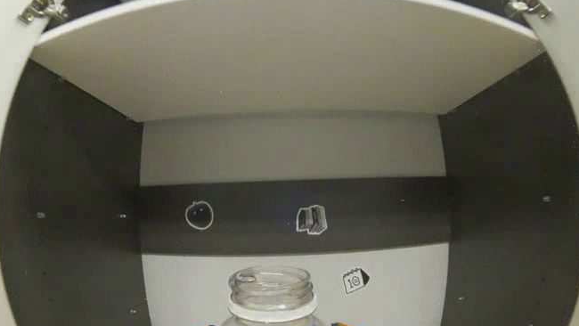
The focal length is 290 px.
### What is the depth value of point x=332, y=114? Answer in cm. No need to be exact.
41 centimeters

### camera to point x=156, y=33 longer than camera to point x=173, y=115? Answer yes or no.
no

### In this image, is point x=288, y=3 over 10 centimeters away from the camera? Answer yes or no.
yes

### How far apart, point to point, are point x=488, y=49 and point x=434, y=17? Answer in cm. No need to be exact.
8 centimeters

### Which object, point x=488, y=49 or point x=434, y=17, has more distance to the camera?
point x=488, y=49

### How far off is point x=156, y=33 from point x=332, y=114? Answer in cm. No need to be exact.
28 centimeters

### What's the z-distance of point x=248, y=21 from the camera? Answer in cm. No need to be exact.
20 centimeters

